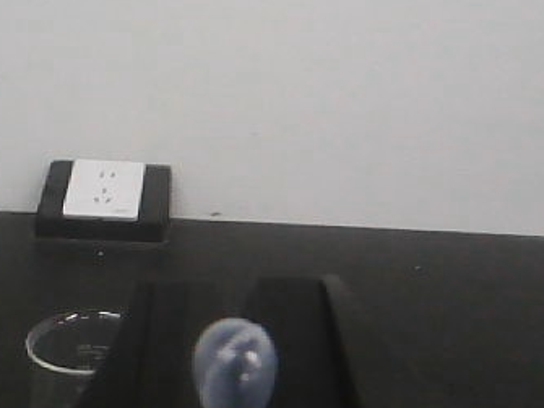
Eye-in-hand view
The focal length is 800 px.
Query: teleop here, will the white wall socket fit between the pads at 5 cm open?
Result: No.
